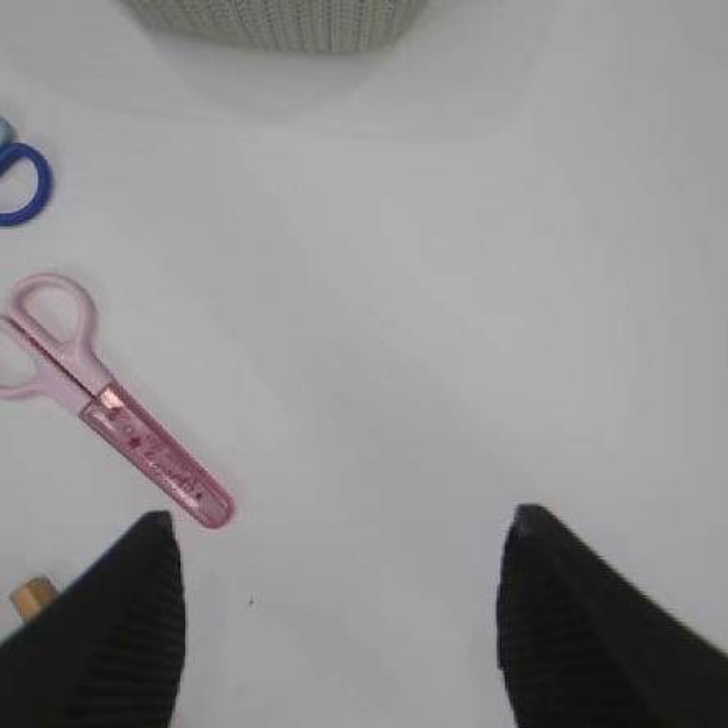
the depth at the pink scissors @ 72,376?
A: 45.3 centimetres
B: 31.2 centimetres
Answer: B
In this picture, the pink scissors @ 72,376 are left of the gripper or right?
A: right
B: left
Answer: B
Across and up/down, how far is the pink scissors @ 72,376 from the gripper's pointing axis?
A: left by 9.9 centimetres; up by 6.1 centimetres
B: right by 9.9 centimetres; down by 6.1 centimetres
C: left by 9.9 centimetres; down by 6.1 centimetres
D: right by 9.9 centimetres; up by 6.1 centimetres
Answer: C
